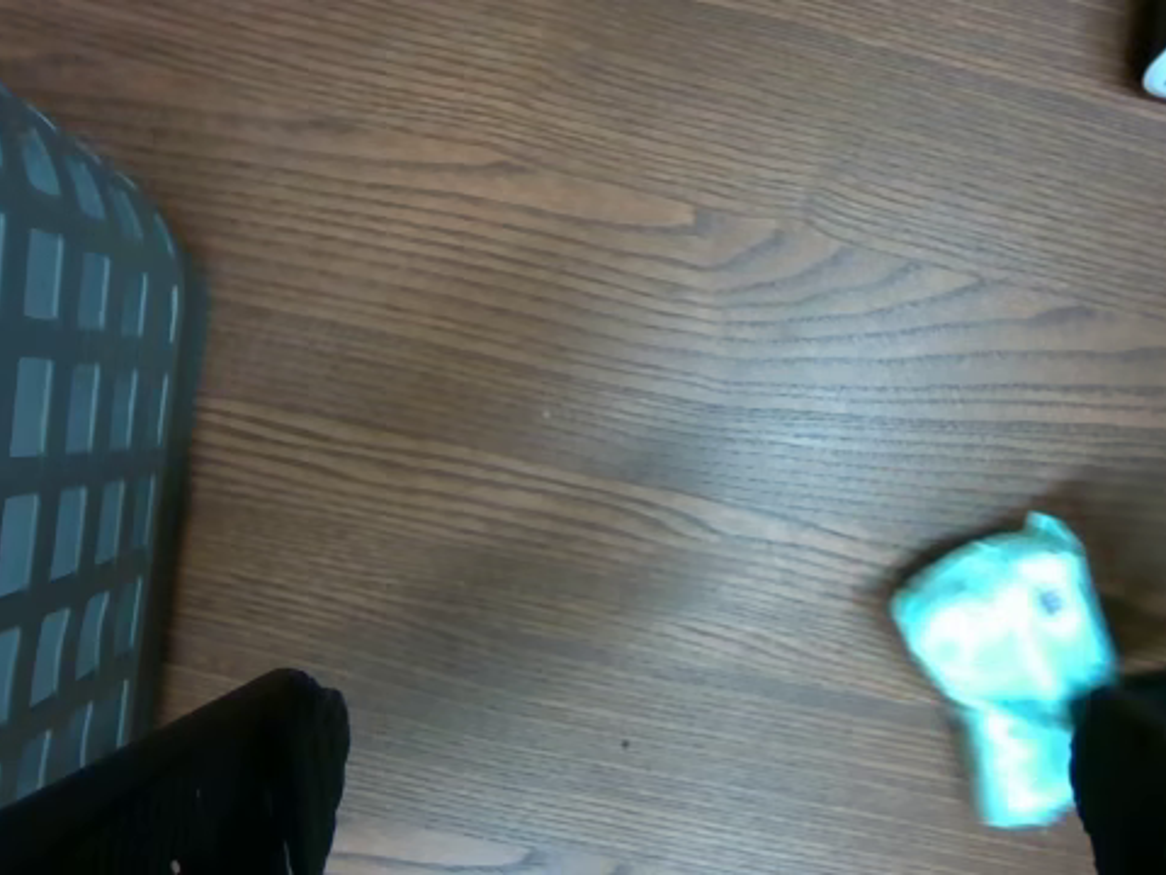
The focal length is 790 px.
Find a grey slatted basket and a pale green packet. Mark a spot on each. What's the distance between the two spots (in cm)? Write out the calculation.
Grey slatted basket: pixel (61, 300), depth ~ 21.4 cm
Pale green packet: pixel (997, 616), depth ~ 32.3 cm
Offset across the image ~ 31.7 cm
Depth offset = 32.3 - 21.4 = 10.9 cm
Straight-line distance = sqrt(offset across the image**2 + depth offset**2) = sqrt(31.7**2 + 10.9**2) = 33.5 cm
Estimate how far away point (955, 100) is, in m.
0.35
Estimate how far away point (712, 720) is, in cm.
34.2
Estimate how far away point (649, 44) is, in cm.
33.8
